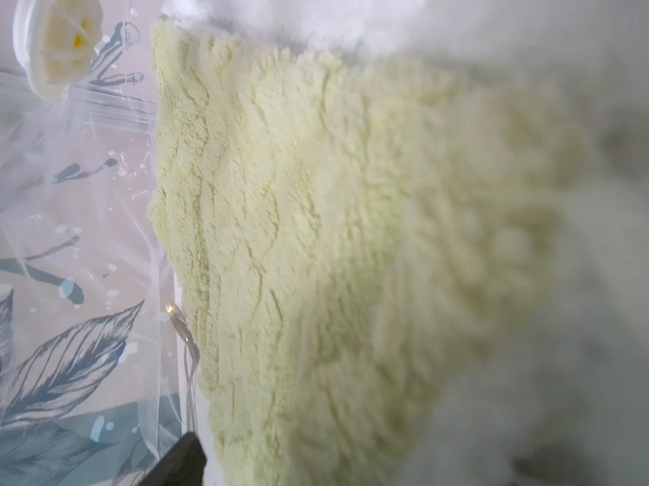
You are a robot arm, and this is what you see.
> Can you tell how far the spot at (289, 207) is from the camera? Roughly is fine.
Approximately 4 inches.
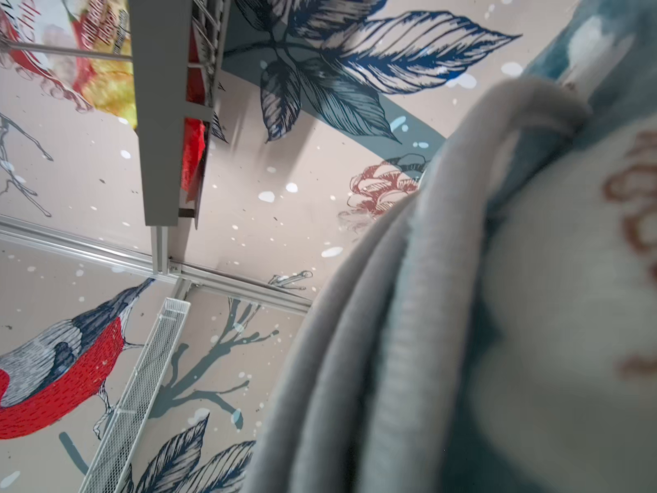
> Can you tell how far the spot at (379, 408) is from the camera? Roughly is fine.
Approximately 2 inches.
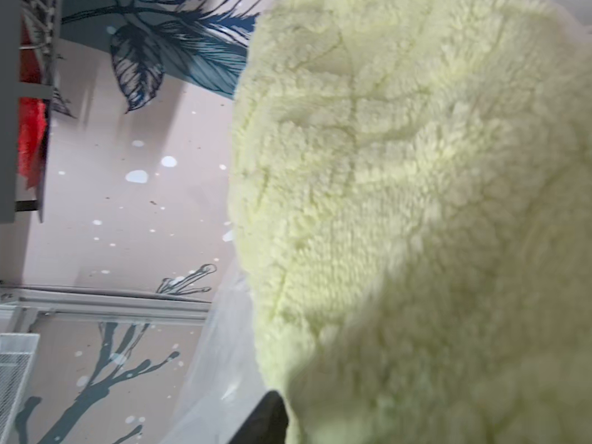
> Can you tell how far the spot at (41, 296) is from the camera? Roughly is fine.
Approximately 35 inches.
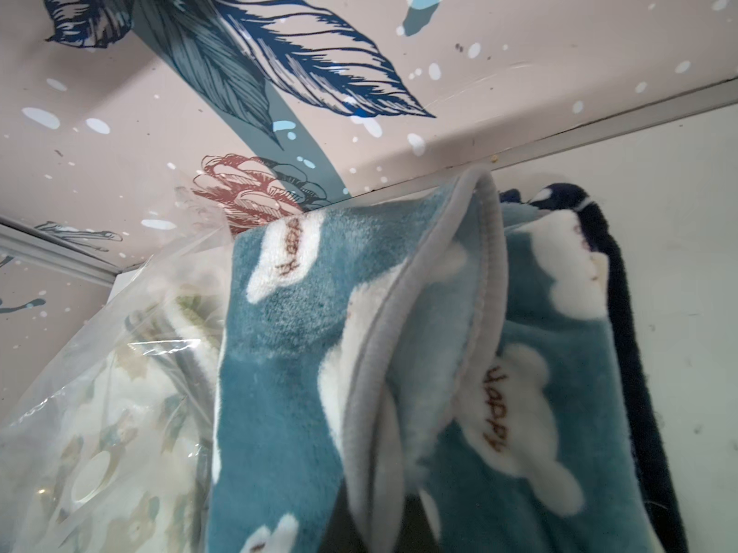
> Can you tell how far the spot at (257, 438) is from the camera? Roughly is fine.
Approximately 6 inches.
